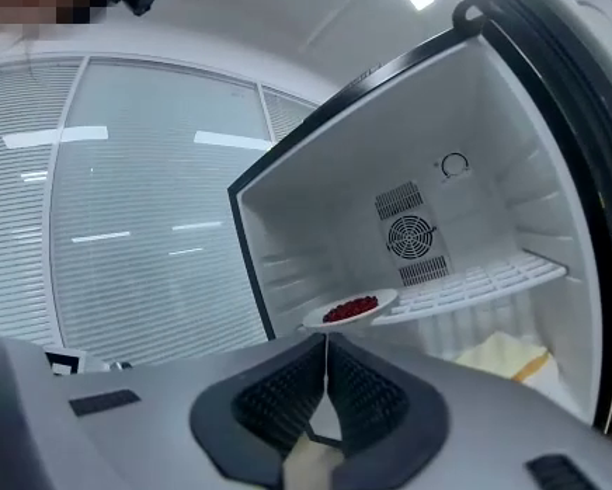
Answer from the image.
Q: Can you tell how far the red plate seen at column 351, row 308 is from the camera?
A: Close to 313 mm.
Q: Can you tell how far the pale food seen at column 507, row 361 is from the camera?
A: Close to 203 mm.
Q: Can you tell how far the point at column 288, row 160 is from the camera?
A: Close to 271 mm.
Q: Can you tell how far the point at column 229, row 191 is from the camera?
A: Close to 355 mm.
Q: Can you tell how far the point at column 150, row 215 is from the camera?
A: Close to 769 mm.
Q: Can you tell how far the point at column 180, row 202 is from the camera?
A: Close to 853 mm.
